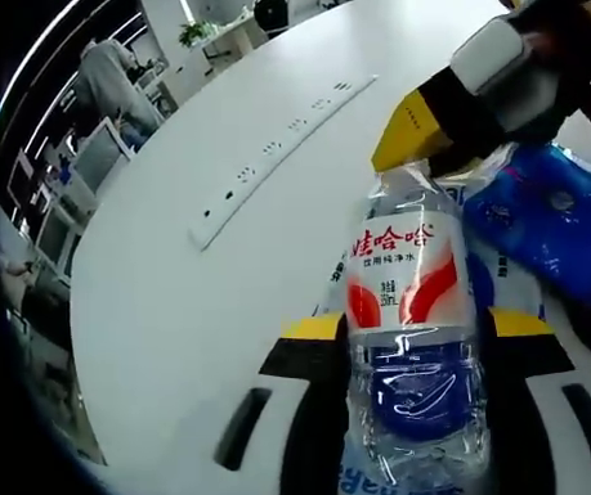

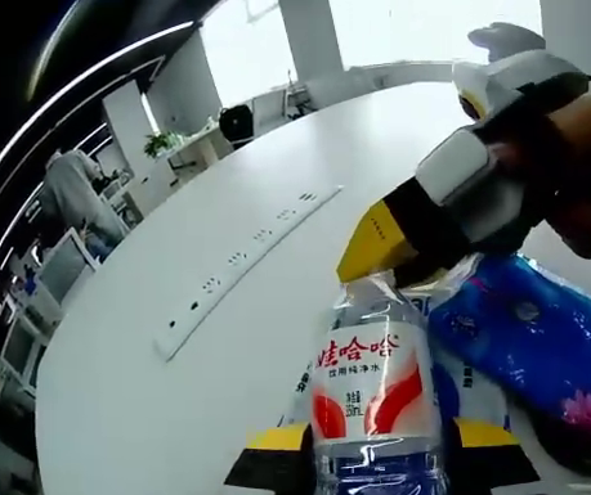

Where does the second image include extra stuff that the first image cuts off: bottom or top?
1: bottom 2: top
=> 2
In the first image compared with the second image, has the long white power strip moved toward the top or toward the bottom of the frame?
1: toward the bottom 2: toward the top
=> 2
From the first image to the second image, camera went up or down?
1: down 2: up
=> 2
